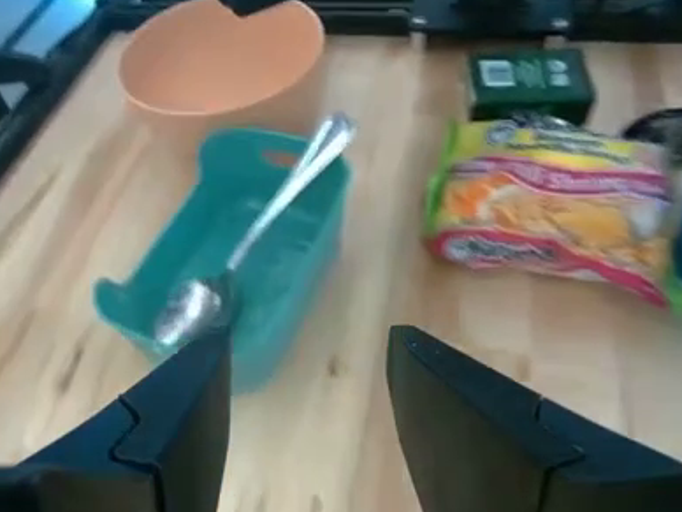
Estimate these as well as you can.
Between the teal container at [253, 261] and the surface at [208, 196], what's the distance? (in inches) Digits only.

2.1

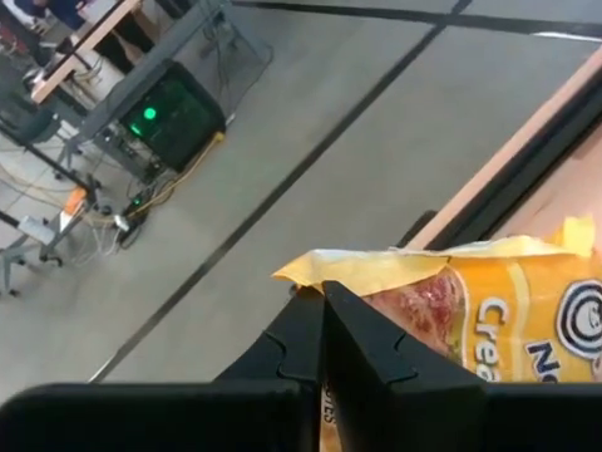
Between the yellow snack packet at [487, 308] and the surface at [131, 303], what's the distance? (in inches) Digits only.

91.0

